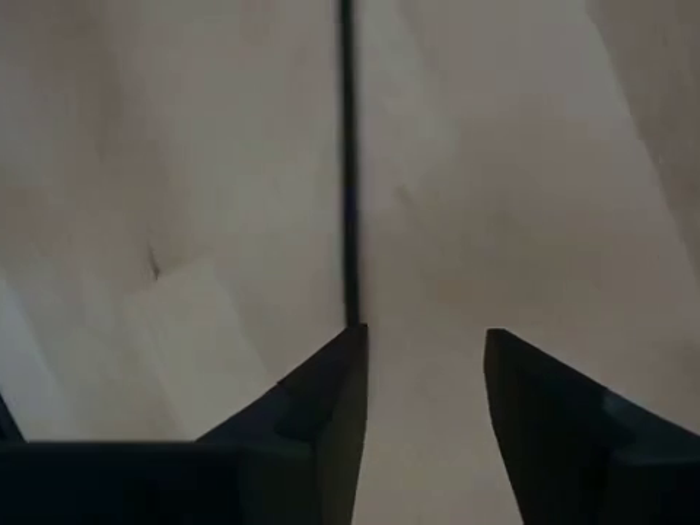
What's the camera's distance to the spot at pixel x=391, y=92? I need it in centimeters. Around 12.8 centimeters.
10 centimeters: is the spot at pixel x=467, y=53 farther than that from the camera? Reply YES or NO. YES.
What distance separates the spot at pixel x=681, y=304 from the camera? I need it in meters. Around 0.112 meters.
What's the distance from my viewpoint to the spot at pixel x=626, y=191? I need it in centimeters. Around 11.3 centimeters.
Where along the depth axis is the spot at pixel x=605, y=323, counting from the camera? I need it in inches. Around 4.7 inches.
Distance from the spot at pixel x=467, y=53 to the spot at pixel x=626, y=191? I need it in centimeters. Around 5.3 centimeters.
